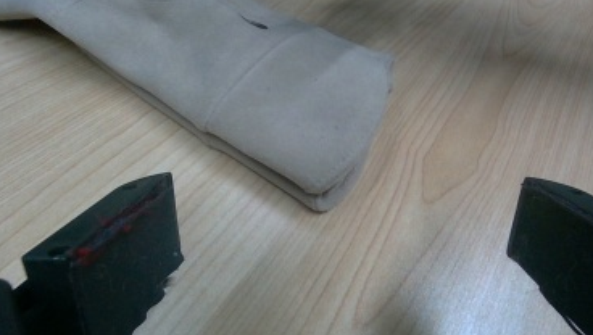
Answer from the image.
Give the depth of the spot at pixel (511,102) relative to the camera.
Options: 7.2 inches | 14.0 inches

7.2 inches

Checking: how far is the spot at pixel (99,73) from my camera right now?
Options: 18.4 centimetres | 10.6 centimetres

18.4 centimetres

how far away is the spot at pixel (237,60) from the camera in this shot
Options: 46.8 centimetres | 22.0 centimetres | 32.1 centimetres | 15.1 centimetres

15.1 centimetres

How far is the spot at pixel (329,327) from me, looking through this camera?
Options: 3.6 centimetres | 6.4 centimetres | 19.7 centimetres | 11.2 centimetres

11.2 centimetres

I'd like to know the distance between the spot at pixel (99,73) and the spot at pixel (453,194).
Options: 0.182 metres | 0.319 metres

0.182 metres

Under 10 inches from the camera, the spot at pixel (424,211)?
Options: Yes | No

Yes

